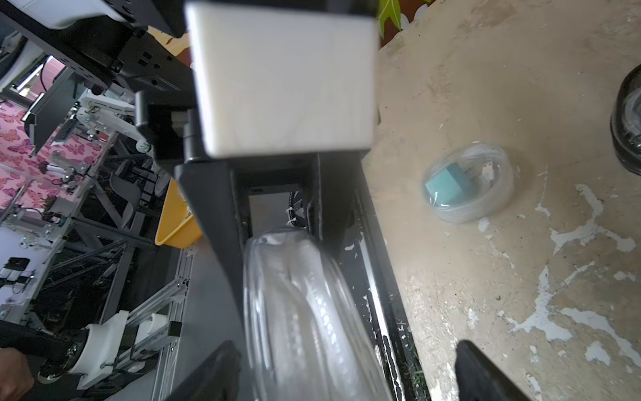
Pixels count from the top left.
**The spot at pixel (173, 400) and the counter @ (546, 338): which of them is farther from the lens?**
counter @ (546, 338)

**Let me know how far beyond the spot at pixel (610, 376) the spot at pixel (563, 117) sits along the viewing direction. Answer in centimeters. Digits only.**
9.5

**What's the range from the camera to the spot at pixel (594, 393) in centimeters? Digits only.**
19.7

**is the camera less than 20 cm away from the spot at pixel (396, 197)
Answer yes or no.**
No.

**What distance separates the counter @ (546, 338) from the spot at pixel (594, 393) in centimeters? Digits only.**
4.4

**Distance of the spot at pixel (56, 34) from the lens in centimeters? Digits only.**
29.6

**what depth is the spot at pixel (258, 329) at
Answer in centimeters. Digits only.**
9.2

